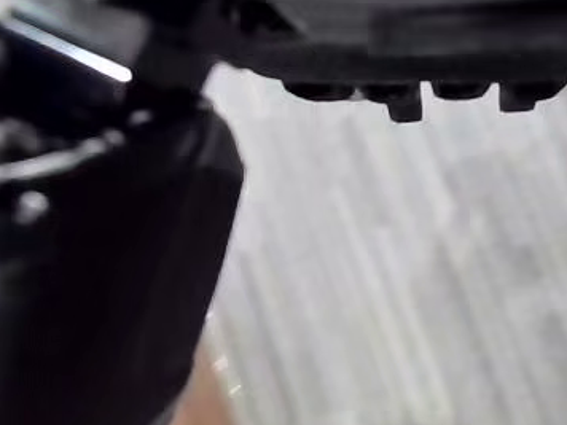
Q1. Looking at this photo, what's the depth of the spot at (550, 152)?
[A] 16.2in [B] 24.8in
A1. B

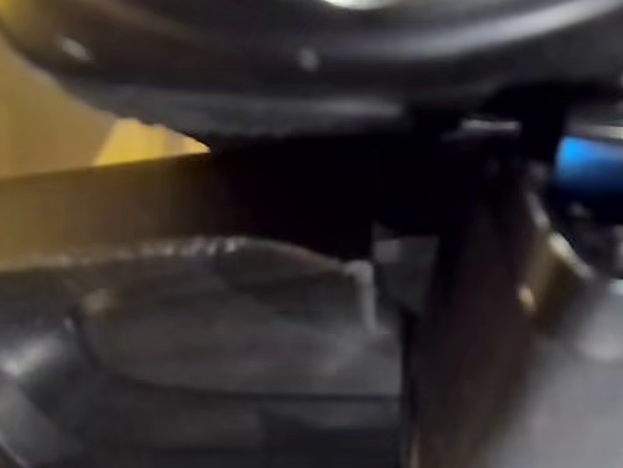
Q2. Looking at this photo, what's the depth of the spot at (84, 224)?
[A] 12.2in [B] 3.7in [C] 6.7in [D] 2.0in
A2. B

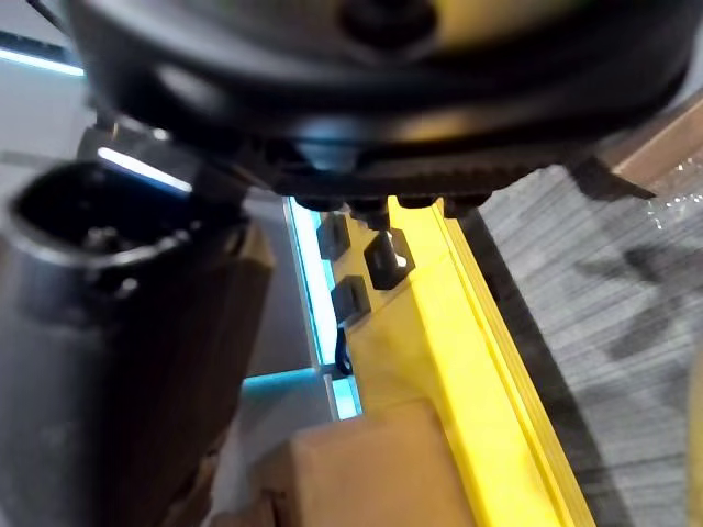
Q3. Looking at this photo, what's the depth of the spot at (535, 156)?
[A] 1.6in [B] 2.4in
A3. B

